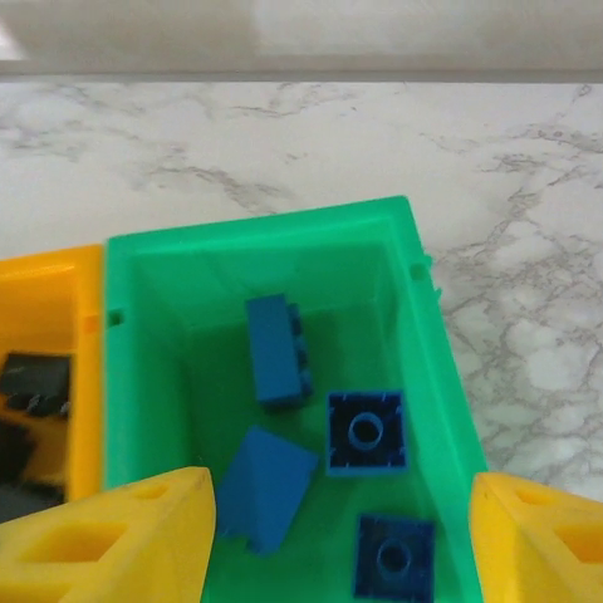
[request] Nudge the blue lego near (266, 480) a little leftward in the picture: are the blue brick near (367, 420) and the blue lego near (266, 480) then closer together or further apart?
A. further apart B. closer together
[reply] A. further apart
[request] Suppose the image is rotated so its right edge becomes the top edge. Would the blue lego near (266, 480) be above or below the blue brick near (367, 420)?
A. above B. below
[reply] B. below
[request] Which side edge of the image is the yellow bin near (37, 304) close to, left or right?
A. left B. right
[reply] A. left
[request] If the yellow bin near (37, 304) is the target, which direction of camera turn would correct the aim, right or left?
A. right B. left
[reply] B. left
